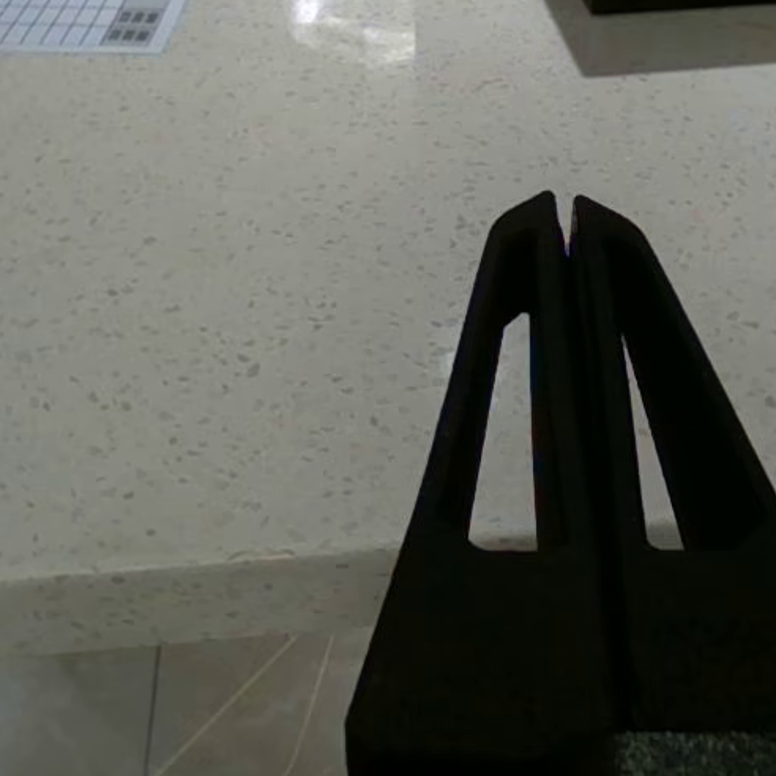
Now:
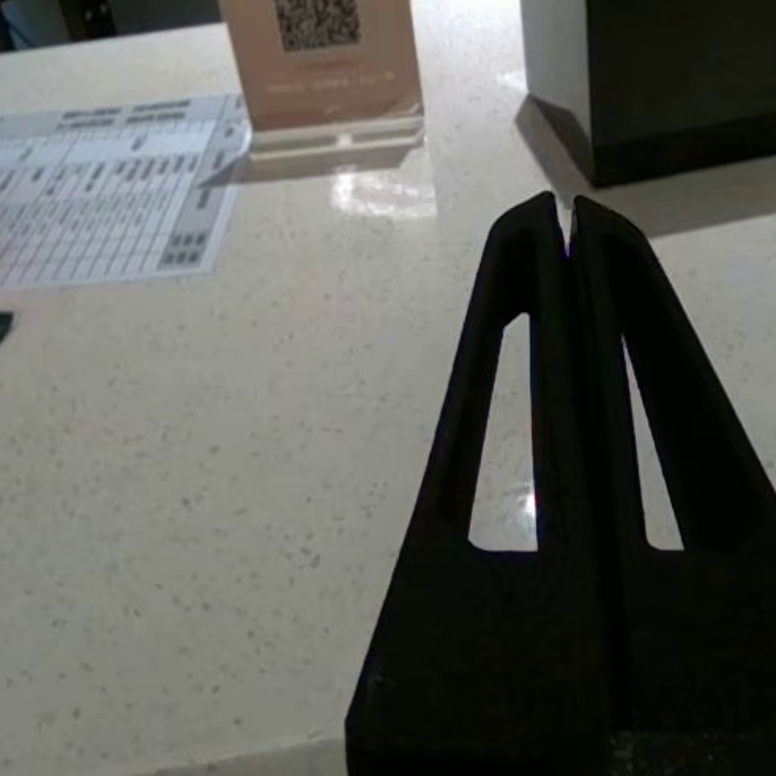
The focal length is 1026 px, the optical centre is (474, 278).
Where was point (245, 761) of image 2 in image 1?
[156, 575]
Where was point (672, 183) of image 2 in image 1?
[679, 18]
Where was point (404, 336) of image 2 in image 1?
[371, 144]
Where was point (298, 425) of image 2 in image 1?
[246, 225]
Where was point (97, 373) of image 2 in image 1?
[22, 146]
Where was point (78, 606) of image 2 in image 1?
out of view
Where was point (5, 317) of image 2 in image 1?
out of view
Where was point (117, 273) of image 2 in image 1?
[54, 43]
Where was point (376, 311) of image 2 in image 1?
[342, 114]
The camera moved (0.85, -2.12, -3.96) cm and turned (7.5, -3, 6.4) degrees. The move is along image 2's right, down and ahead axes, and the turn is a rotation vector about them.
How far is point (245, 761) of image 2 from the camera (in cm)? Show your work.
Same point in image 1: (156, 575)
Lens distortion: small
Corrected for the turn = (156, 575) rotated by (-7.5, 3, -6.4) degrees = (243, 754)
Shift in y = 754 - 761 = -7 px, too small to triangulate
Estimated depth: about 29.3 cm
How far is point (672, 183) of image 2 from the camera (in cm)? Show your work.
Same point in image 1: (679, 18)
Lens distortion: small
Corrected for the turn = (679, 18) rotated by (-7.5, 3, -6.4) degrees = (707, 131)
Shift in y = 131 - 183 = -52 px
Pixels from centre = 131 - 278 = -147 px
Depth = (focal length * move down - pixels from centre * move ahead) / shift = (1026 * (-2.12) - (-147) * (-3.96)) / (-52) = (-2175.12 - 582.12) / (-52) = -2757.24 / (-52) = 53.0 cm
